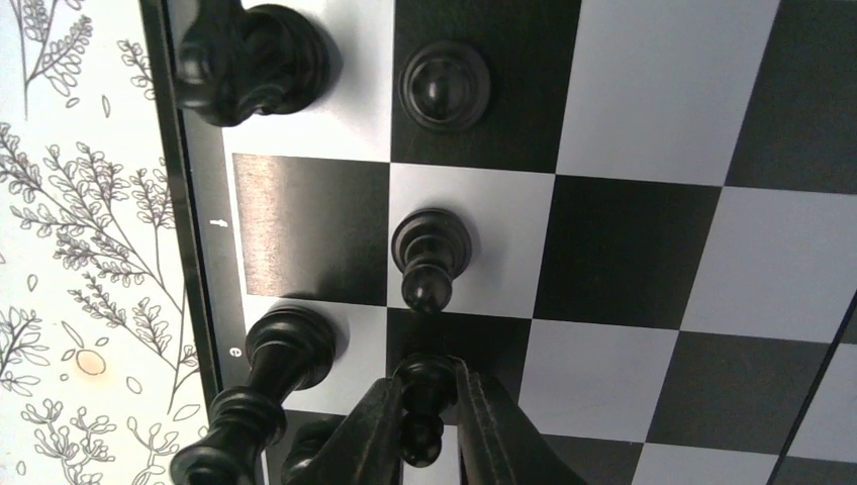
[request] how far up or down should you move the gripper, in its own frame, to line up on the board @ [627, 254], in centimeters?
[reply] up: 3.3 centimeters
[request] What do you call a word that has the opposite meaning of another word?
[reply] It is called an antonym.
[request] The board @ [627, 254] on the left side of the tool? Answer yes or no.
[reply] no
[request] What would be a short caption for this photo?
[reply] Gripper reaching for a chess piece
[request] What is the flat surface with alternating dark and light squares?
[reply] It is a chessboard.
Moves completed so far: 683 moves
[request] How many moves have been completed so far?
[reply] 683 moves have been completed so far.
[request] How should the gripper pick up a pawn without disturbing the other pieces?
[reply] Grip it gently and lift straight up
